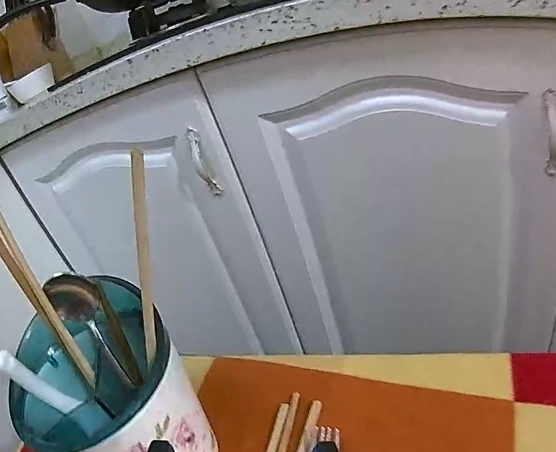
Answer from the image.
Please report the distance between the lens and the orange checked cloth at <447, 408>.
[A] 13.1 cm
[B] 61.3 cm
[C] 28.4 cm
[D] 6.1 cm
C
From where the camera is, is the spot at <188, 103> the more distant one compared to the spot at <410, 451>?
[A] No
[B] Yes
B
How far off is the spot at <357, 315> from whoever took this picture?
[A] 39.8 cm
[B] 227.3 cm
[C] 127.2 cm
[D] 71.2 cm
D
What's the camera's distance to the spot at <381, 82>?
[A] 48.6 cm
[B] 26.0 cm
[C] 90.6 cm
A
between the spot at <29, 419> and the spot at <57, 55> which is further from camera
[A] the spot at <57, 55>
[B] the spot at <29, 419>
A
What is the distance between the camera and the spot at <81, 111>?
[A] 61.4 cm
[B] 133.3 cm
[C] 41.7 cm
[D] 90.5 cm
A
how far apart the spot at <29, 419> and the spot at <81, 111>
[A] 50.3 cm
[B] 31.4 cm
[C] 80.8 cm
A
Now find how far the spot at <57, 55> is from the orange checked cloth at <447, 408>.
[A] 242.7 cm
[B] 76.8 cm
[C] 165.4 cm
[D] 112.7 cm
D
